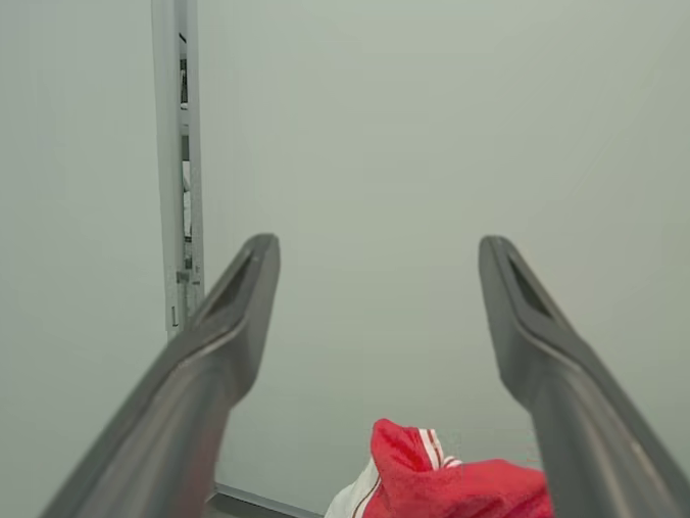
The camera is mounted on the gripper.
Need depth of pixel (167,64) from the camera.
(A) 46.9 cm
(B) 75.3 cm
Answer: B
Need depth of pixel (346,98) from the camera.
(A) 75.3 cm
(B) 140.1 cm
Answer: A
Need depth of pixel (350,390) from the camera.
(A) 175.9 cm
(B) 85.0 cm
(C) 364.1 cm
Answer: B
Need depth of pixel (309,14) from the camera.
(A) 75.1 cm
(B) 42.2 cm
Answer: A
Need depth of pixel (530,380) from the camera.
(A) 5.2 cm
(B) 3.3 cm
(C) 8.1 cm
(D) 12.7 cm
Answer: C
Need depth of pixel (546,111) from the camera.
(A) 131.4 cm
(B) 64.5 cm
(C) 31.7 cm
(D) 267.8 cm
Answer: B
